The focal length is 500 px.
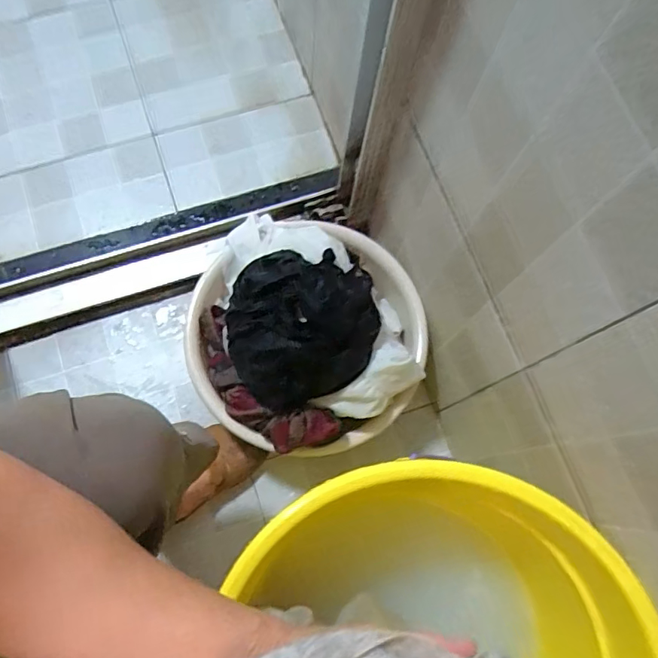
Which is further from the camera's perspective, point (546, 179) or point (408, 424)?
point (408, 424)

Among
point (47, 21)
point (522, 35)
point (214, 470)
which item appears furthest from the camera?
point (47, 21)

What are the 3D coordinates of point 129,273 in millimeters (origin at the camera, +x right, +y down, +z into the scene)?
(-310, -84, 762)

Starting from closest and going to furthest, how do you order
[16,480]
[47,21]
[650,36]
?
1. [16,480]
2. [650,36]
3. [47,21]

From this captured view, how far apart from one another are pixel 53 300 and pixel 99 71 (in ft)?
1.430

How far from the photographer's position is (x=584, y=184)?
36.3 cm

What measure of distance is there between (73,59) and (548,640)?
1.113 meters

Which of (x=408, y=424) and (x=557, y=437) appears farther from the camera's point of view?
(x=408, y=424)

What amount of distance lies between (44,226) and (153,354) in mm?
270

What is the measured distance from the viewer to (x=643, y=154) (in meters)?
0.311

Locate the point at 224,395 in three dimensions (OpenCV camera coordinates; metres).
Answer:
(-0.138, 0.088, 0.641)

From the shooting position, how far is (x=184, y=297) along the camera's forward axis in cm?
79.2

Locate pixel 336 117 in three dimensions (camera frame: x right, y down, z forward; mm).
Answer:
(11, -390, 962)

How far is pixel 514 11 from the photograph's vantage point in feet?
1.268

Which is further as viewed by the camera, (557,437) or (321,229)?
(321,229)

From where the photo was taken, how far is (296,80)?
90.4cm

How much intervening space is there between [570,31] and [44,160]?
797 millimetres

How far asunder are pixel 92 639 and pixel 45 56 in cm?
97.5

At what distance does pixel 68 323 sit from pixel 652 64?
29.70 inches

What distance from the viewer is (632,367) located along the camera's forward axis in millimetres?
364

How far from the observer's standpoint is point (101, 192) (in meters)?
0.813

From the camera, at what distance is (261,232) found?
69.7 centimetres

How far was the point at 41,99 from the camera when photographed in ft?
2.855
